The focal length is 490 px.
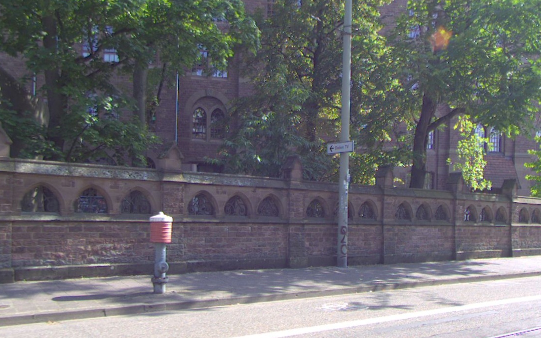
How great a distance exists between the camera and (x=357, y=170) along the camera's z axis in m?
23.1

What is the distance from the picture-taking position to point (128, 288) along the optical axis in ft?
27.5

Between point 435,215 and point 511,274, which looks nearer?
point 511,274

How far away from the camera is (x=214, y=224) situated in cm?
1138

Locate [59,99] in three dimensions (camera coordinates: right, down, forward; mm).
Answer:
(-4909, -1548, 11336)

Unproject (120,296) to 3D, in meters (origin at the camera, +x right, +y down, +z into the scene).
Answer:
(-2.50, 2.03, 7.84)

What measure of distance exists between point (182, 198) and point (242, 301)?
3379 millimetres

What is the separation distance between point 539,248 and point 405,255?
27.6ft

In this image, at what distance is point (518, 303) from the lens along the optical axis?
28.3 ft

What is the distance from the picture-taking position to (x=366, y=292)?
31.7 feet

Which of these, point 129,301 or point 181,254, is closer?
point 129,301

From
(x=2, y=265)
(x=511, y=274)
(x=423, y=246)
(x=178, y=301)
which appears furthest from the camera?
(x=423, y=246)

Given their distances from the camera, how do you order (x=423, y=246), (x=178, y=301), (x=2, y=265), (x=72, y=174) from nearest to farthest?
(x=178, y=301), (x=2, y=265), (x=72, y=174), (x=423, y=246)

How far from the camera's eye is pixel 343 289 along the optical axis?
10.1 meters

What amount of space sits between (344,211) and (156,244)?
688 cm

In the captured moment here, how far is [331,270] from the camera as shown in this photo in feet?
39.6

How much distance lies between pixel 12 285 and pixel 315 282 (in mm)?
5818

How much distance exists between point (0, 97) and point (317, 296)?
25.8ft

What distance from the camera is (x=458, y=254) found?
54.6ft

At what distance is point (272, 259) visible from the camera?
12271mm

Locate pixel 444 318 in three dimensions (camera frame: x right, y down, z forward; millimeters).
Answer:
(2624, 2163, 7267)

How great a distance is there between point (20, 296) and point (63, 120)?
5249 mm
